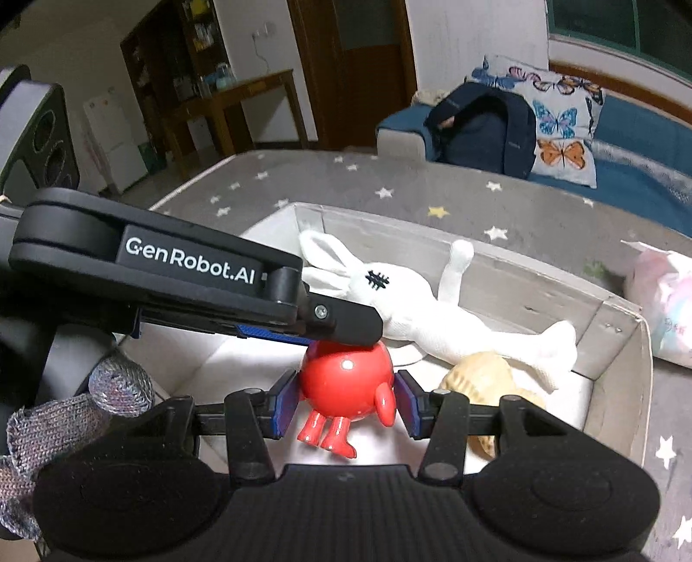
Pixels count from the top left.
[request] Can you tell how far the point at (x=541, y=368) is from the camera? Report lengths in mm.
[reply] About 161 mm.
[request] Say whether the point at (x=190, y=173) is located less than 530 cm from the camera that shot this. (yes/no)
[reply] Yes.
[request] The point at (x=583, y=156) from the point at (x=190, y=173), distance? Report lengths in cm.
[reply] About 344 cm.
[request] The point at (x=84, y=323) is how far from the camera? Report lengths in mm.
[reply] About 90 mm.
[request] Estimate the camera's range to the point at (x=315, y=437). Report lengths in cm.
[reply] About 13 cm.
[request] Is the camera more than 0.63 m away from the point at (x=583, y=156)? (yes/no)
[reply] Yes.
